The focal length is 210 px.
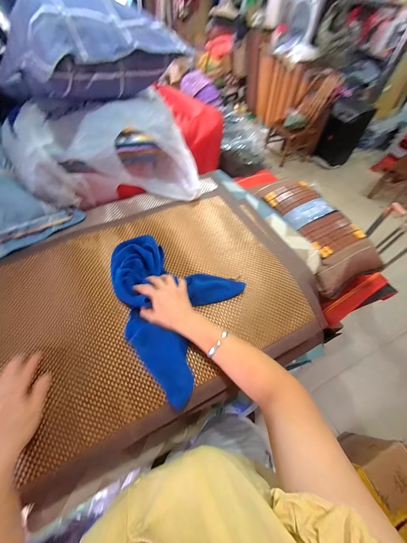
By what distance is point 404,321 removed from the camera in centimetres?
137.4

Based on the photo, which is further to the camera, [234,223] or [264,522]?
[234,223]

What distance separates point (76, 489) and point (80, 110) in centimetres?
86.0

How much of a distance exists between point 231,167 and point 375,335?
4.737 feet

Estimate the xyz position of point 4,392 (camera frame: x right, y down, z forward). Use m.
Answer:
(-0.331, 0.201, 0.342)

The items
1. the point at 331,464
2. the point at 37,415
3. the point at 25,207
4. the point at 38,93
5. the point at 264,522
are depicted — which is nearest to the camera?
the point at 264,522

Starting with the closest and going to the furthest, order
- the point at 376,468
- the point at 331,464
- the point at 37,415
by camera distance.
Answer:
the point at 331,464 < the point at 37,415 < the point at 376,468

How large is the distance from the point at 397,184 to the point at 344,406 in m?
2.148

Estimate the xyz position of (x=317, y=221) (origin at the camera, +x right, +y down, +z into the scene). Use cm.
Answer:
(36.6, -16.1, 66.2)

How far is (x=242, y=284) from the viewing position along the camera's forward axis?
458 mm

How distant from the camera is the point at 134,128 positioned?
1.776 ft

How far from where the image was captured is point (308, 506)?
0.568ft

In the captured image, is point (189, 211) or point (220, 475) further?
point (189, 211)

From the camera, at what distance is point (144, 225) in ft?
1.973

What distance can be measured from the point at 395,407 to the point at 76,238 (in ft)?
6.209

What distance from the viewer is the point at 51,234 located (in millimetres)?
574

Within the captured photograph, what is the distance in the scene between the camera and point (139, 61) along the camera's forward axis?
0.502 m

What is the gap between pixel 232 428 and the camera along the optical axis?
25.11 inches

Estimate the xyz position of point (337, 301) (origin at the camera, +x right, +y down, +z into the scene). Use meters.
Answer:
(0.458, 0.103, 0.704)

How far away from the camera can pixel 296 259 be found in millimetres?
542

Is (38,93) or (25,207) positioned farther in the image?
(38,93)

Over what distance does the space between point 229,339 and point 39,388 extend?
0.330 meters

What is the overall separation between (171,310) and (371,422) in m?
1.563
